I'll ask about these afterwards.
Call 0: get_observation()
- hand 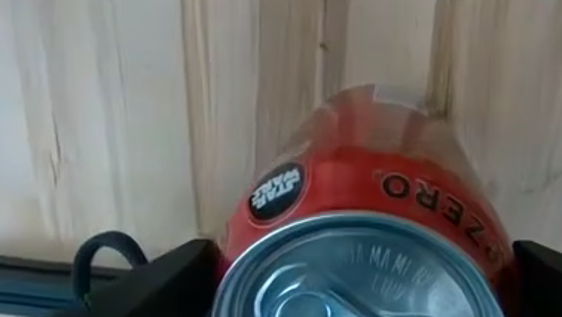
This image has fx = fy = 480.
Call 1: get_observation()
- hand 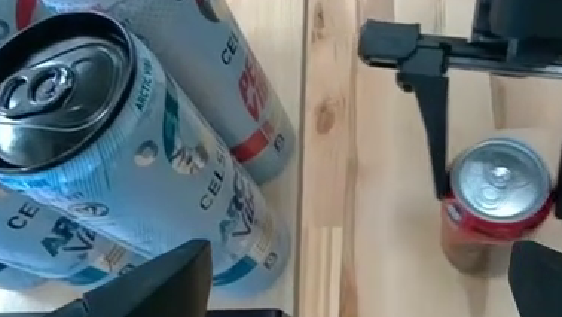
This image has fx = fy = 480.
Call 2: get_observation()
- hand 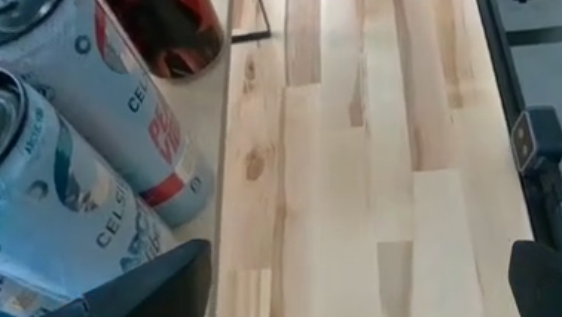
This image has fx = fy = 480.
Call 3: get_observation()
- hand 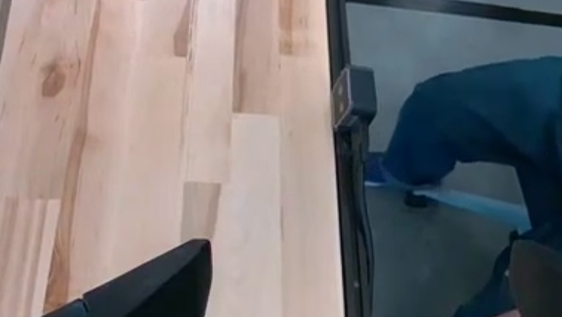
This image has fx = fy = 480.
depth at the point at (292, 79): 475 millimeters.
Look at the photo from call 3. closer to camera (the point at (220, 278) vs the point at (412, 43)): The point at (220, 278).
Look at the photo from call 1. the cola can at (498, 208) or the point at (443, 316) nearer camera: The cola can at (498, 208).
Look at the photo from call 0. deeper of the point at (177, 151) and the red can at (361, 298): The point at (177, 151).
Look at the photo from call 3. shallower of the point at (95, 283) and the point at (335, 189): The point at (95, 283).
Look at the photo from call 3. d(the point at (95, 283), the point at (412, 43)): 1427 millimeters.
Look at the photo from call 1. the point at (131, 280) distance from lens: 84 millimeters.
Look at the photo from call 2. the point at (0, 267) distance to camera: 171 millimeters.
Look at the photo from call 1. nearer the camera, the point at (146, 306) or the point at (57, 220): The point at (146, 306).
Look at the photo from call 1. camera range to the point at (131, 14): 165 millimeters.
